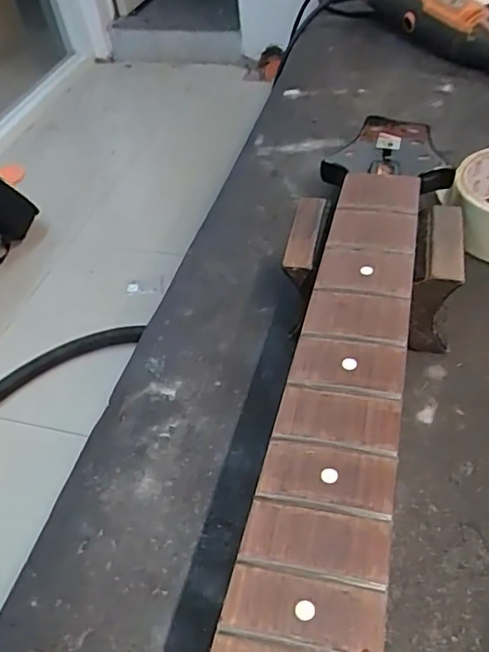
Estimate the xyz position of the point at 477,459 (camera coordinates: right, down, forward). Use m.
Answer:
(0.118, 0.067, 0.277)

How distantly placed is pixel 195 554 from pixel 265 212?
0.880 ft

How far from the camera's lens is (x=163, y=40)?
256.1 centimetres

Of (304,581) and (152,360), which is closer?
(304,581)

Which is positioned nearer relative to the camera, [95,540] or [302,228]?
[95,540]

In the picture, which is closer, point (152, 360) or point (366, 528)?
point (366, 528)

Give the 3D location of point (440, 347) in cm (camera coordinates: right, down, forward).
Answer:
(11.4, 1.2, 32.3)

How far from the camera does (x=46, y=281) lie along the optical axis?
1637 mm

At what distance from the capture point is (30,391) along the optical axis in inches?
51.21

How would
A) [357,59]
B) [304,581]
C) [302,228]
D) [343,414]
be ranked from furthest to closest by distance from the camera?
[357,59], [302,228], [343,414], [304,581]

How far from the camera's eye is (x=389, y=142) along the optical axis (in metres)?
0.40

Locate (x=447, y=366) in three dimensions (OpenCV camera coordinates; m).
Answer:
(0.117, 0.023, 0.321)

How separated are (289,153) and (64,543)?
1.207 feet

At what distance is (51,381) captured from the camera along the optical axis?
1316mm

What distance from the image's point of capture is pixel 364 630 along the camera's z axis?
16.4 centimetres

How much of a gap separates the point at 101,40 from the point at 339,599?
2.79 meters

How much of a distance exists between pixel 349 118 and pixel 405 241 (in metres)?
0.29

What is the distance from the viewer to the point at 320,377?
235 mm

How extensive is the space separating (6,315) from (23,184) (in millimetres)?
1015

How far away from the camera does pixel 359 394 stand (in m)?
0.23

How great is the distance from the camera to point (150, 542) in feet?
0.87

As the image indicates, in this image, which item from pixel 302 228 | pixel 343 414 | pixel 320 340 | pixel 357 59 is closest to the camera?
pixel 343 414

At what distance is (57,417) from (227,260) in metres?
1.01
